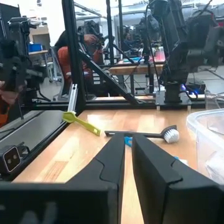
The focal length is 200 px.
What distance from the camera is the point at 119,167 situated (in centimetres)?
7.0

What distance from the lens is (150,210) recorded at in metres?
0.08

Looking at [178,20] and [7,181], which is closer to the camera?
[7,181]

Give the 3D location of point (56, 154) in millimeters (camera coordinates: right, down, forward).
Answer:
(-143, 109, 520)

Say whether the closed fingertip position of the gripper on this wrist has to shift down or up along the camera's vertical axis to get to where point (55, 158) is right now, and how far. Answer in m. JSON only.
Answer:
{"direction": "down", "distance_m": 0.097}

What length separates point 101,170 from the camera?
0.07m

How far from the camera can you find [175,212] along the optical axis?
0.06 meters

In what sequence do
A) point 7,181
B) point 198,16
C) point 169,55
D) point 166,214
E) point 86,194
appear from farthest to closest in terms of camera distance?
point 169,55 > point 198,16 > point 7,181 > point 166,214 > point 86,194

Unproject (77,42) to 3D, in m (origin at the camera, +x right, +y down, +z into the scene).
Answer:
(-0.134, -0.268, 0.776)

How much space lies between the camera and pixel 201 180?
0.06 m

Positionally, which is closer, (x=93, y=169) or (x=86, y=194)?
(x=86, y=194)

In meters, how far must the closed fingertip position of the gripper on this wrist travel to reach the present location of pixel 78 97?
0.75

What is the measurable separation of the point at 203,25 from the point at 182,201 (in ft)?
1.91

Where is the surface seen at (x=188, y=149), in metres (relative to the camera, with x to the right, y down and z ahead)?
(0.182, 0.090, 0.484)

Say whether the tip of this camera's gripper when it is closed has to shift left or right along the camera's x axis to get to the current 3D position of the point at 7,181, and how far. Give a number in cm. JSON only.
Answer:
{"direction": "left", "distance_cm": 22.8}

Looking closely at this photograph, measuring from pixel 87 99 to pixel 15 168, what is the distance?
1.655 ft

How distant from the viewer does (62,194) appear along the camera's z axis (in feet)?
0.11

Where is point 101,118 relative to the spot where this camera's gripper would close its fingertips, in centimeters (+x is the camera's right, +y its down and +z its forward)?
(-4.8, 0.6, 65.1)

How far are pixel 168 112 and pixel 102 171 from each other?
2.371 ft

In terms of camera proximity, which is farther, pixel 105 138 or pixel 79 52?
pixel 79 52

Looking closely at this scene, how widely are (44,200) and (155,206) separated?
0.05 metres

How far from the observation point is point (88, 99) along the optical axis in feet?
3.00

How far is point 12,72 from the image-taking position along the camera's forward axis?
1.388 feet

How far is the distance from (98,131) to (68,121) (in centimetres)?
17.7

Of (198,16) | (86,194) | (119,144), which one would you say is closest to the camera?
(86,194)

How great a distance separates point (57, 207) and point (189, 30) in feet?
2.04

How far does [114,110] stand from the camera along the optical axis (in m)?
0.84
